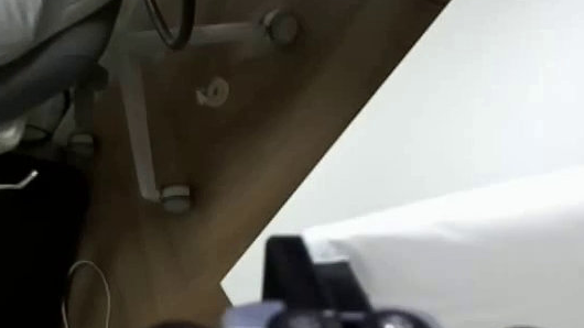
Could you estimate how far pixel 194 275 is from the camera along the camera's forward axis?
5.058 ft

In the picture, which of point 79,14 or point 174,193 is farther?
point 174,193

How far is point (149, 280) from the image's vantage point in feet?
5.336

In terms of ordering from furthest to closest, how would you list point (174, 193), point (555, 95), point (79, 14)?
point (174, 193)
point (79, 14)
point (555, 95)

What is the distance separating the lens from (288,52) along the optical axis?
1504 mm

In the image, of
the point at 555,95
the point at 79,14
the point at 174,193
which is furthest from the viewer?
the point at 174,193

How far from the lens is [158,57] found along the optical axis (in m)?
1.754

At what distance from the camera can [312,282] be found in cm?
14.6

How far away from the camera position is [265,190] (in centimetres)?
147.0

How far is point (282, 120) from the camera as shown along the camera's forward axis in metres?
1.482

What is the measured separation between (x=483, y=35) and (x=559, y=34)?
43mm

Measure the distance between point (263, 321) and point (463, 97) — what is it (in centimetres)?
36.6

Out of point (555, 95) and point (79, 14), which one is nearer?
point (555, 95)

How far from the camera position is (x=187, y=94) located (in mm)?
1667

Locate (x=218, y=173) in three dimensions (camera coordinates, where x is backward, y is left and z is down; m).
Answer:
(-1.559, 0.142, 0.018)

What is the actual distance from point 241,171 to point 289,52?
0.234 metres

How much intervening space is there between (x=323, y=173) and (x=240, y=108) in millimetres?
1038

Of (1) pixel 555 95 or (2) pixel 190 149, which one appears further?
(2) pixel 190 149

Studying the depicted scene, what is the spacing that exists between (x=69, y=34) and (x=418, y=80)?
90.1 cm

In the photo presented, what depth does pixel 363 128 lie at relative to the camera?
20.49 inches

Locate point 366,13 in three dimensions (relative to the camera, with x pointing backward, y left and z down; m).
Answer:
(-1.402, -0.119, -0.250)

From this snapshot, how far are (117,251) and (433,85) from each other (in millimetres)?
1327

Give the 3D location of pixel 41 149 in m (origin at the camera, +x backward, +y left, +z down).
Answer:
(-1.759, 0.561, -0.035)
